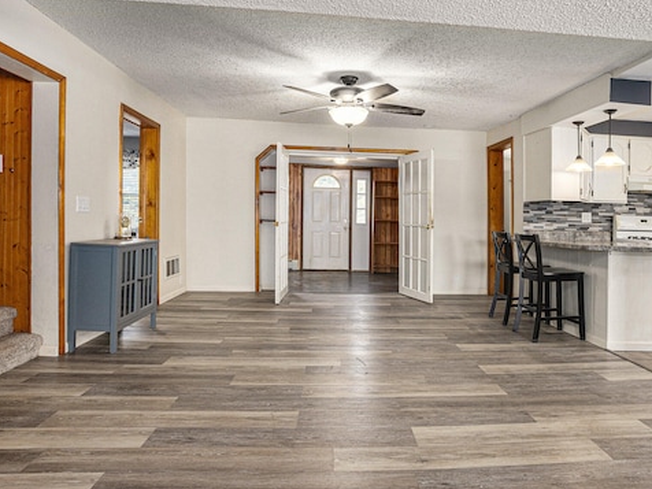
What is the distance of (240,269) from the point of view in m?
6.86

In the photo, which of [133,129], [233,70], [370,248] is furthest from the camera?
[370,248]

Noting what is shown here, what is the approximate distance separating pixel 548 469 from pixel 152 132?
204 inches

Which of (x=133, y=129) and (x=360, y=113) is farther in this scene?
(x=133, y=129)

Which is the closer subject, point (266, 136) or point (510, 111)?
point (510, 111)

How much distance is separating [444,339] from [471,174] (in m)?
3.55

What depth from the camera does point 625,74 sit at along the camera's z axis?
3.91 meters

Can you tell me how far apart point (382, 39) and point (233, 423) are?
111 inches

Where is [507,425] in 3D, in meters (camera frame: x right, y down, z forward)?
(0.89, 0.88, 2.30)

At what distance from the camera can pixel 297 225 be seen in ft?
31.7

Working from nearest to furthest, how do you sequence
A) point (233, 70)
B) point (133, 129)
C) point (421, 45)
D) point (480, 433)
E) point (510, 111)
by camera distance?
1. point (480, 433)
2. point (421, 45)
3. point (233, 70)
4. point (510, 111)
5. point (133, 129)

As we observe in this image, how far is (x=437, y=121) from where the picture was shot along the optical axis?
20.7ft

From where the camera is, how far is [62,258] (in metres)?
3.66

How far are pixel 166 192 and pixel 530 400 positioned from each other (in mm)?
4747

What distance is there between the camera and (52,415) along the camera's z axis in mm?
2546

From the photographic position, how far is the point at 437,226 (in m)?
6.90

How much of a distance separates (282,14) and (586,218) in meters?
4.36

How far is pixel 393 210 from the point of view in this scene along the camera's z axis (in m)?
9.84

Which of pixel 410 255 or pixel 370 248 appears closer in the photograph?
pixel 410 255

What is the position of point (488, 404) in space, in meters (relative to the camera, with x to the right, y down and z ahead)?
(0.89, 0.87, 2.58)

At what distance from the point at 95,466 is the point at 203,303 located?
12.7 ft

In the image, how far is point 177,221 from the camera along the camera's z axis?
6.41 m

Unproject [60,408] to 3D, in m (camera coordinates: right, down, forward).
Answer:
(-1.36, 0.85, 2.64)
